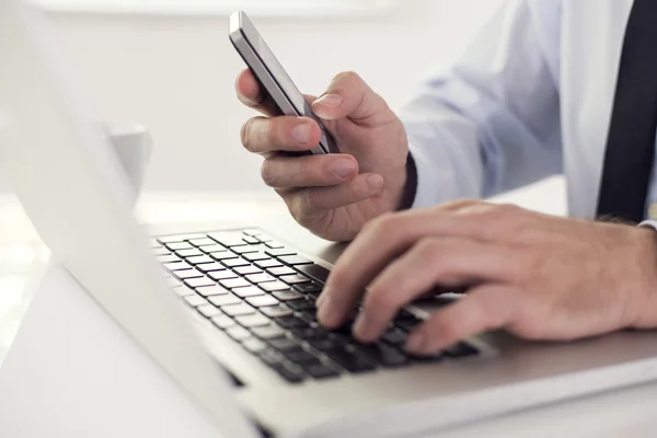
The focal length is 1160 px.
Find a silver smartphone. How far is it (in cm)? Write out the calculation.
Location: (274, 77)
Endpoints: (230, 16), (330, 152)
Apparent span = √((330 - 230)² + (152 - 16)²) = 169 px
Physical span ≈ 11.2 cm
Depth = focal length × physical span / apparent span = 1160 × 11.2 / 169 = 76.9 cm
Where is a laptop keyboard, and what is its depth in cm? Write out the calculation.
Location: (278, 307)
Endpoints: (151, 243), (473, 355)
Apparent span = √((473 - 151)² + (355 - 243)²) = 341 px
Physical span ≈ 19.8 cm
Depth = focal length × physical span / apparent span = 1160 × 19.8 / 341 = 67.4 cm
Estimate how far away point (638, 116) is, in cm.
90.3
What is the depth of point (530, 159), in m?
1.172
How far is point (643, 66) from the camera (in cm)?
90.1
